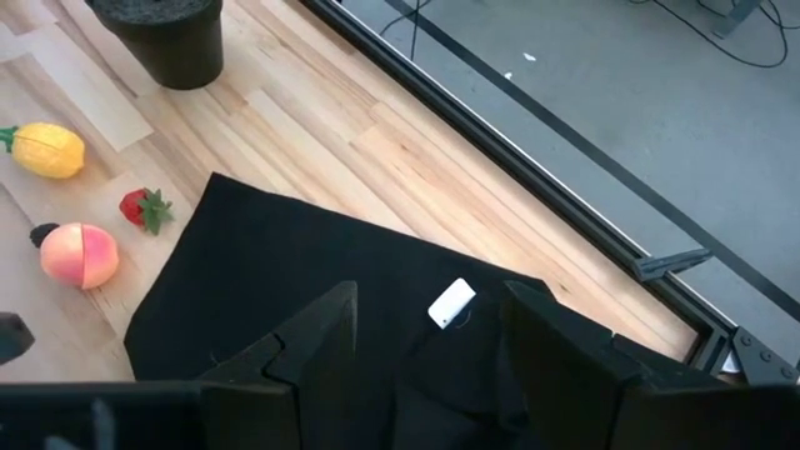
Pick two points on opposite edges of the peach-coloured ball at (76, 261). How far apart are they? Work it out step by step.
True size ≈ 4.8 cm
Opposite edges: (70, 284), (88, 226)
Size in pixels = √((88 - 70)² + (284 - 226)²) = 61 px
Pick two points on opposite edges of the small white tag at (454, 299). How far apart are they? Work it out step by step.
True size ≈ 4.7 cm
Opposite edges: (434, 320), (468, 286)
Size in pixels = √((468 - 434)² + (320 - 286)²) = 48 px
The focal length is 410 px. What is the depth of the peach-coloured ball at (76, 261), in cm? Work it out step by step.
Distance = focal length × true size / size in pixels = 410 × 4.8 / 61 = 32.3 cm
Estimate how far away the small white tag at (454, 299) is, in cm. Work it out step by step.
Distance = focal length × true size / size in pixels = 410 × 4.7 / 48 = 40.1 cm
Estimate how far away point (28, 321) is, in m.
0.330
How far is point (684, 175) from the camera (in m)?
1.644
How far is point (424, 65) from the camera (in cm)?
172.0
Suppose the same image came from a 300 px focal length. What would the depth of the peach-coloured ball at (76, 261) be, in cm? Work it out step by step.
Distance = focal length × true size / size in pixels = 300 × 4.8 / 61 = 23.6 cm
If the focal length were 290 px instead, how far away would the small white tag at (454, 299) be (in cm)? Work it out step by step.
Distance = focal length × true size / size in pixels = 290 × 4.7 / 48 = 28.4 cm
